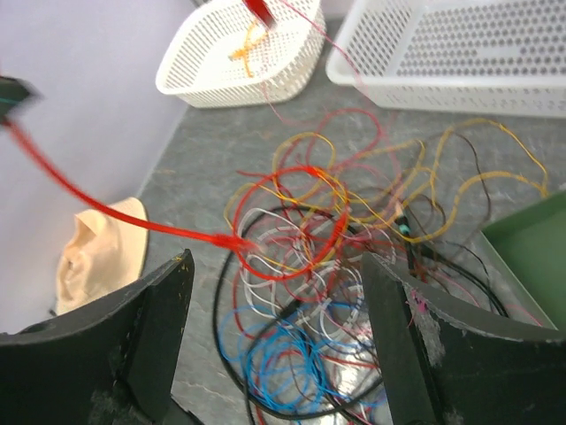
(1) Would moving the gripper 9 in in its pointing direction leave it still before the smooth green tray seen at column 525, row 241?
Solution: no
(2) Is the smooth green tray positioned to the left or right of the gripper in this frame?
Solution: right
